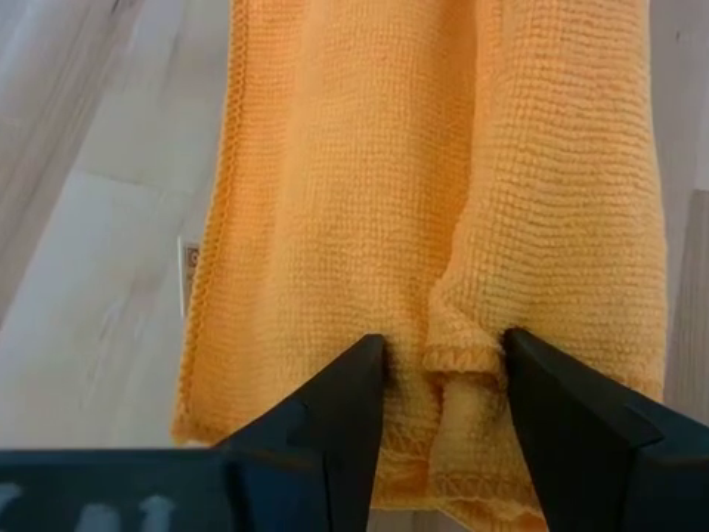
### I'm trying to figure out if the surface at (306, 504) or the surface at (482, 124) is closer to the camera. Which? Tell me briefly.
The surface at (306, 504), I think.

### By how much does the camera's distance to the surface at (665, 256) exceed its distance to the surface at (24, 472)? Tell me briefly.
by 2.2 inches

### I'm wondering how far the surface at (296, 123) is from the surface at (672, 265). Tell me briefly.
~3.9 inches

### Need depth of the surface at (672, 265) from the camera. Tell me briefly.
4.0 inches, roughly.

